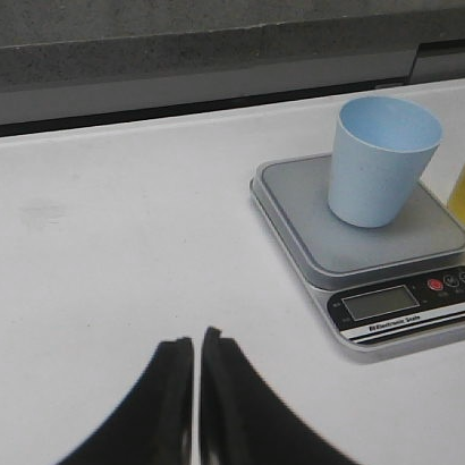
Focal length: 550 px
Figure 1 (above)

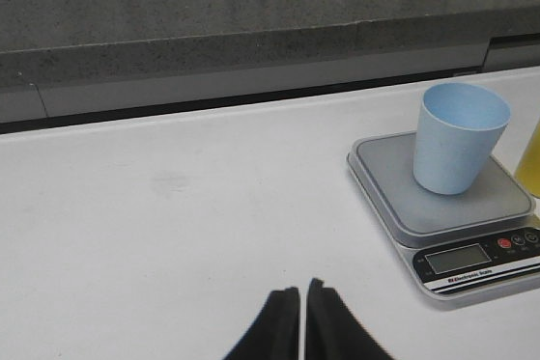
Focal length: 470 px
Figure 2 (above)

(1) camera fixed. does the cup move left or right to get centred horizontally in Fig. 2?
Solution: left
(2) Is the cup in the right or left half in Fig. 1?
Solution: right
